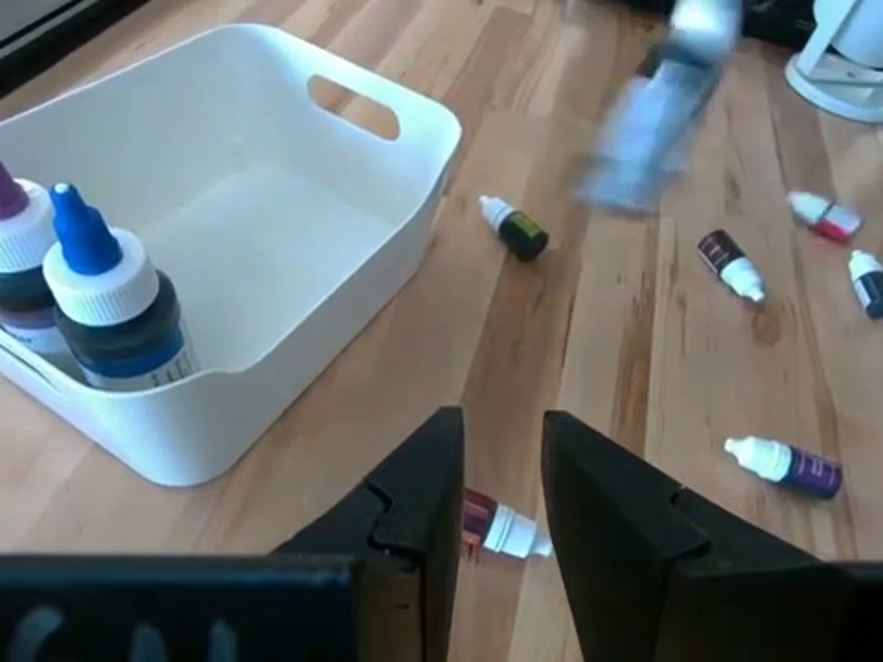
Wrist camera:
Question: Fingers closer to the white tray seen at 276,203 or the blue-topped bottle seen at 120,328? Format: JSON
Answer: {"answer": "blue-topped bottle"}

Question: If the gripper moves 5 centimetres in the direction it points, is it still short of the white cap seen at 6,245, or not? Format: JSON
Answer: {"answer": true}

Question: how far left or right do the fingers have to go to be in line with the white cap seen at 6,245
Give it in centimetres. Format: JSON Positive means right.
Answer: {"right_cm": -14.2}

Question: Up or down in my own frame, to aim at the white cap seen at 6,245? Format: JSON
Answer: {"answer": "up"}

